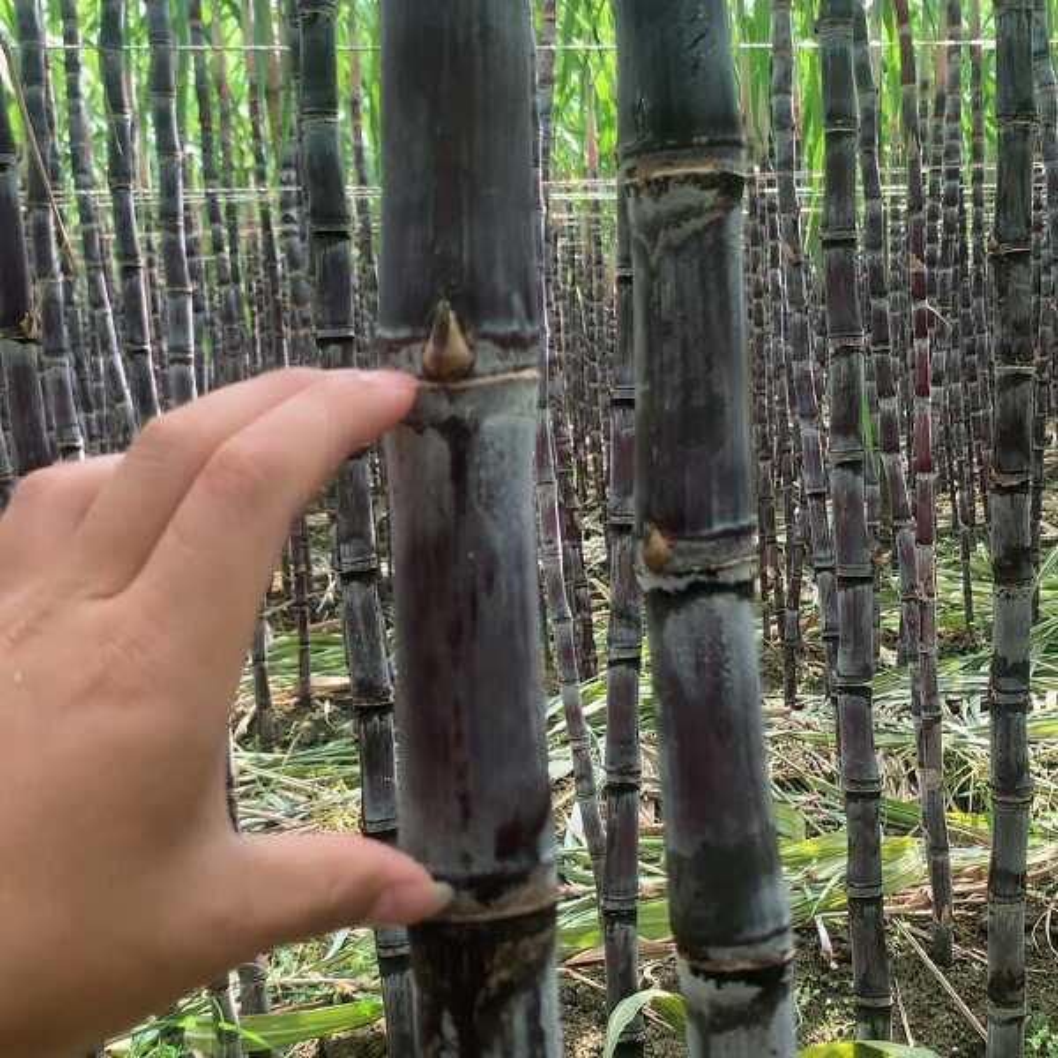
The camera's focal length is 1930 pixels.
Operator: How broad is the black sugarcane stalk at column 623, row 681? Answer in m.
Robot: 0.03 m
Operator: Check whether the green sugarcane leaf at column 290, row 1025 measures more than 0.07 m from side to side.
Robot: no
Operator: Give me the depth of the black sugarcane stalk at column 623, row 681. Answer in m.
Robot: 2.02 m
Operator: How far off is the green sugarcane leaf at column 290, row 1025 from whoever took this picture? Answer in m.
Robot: 2.49 m
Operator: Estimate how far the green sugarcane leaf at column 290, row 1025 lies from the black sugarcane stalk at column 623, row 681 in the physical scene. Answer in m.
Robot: 0.79 m
